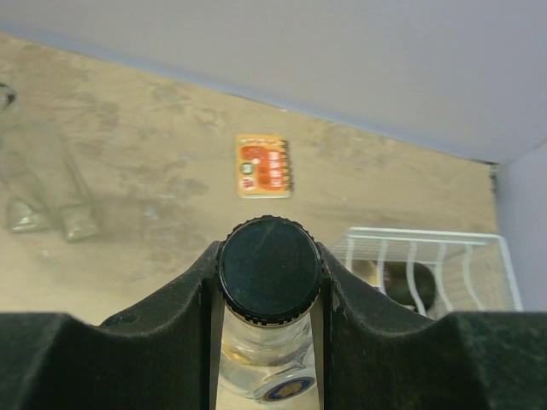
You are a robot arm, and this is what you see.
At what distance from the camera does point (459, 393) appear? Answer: Around 37 mm
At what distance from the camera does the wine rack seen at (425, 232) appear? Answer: Around 430 mm
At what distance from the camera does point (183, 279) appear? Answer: Around 101 mm
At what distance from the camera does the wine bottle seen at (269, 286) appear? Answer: Around 97 mm
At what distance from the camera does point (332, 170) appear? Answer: Around 618 mm
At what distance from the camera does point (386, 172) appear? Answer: Around 641 mm
